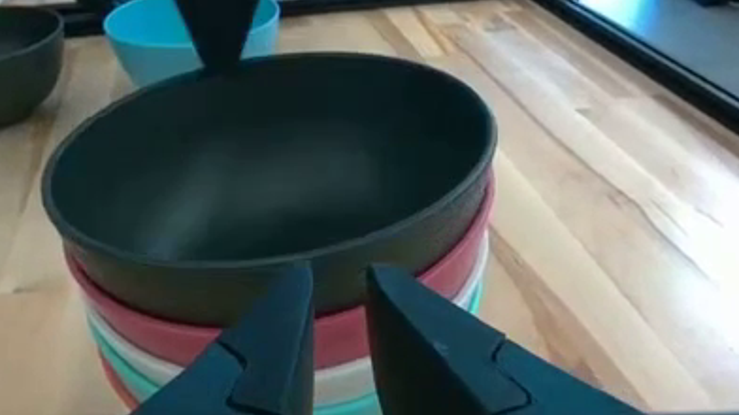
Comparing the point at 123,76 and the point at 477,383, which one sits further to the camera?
the point at 123,76

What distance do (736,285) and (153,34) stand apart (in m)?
0.479

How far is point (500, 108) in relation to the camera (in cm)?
53.4

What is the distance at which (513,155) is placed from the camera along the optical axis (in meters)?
0.475

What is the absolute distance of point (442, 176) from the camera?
0.246 meters

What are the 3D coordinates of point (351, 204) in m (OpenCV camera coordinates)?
(-0.009, -0.002, 0.274)

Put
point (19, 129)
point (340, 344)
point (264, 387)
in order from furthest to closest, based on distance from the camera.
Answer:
point (19, 129) → point (340, 344) → point (264, 387)

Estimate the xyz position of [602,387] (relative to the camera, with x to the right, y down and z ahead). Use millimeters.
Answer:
(109, 85, 309)

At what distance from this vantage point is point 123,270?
0.159 metres

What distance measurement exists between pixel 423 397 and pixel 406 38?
617 mm

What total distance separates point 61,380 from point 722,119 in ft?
1.670

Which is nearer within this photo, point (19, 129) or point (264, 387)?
point (264, 387)

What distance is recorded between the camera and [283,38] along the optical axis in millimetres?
660

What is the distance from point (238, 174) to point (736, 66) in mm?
2886

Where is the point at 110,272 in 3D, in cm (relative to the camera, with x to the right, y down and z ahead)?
(-7.1, 1.8, 16.2)

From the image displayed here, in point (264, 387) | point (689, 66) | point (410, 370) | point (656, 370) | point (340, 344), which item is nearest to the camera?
point (264, 387)

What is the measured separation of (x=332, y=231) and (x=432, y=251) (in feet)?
0.333

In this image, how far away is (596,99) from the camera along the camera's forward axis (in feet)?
1.814

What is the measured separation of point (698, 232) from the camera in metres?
0.406

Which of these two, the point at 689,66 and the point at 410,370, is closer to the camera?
the point at 410,370

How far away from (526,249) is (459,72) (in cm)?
25.4

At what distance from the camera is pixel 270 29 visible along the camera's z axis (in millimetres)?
494

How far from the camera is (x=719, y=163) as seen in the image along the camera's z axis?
47.1 cm
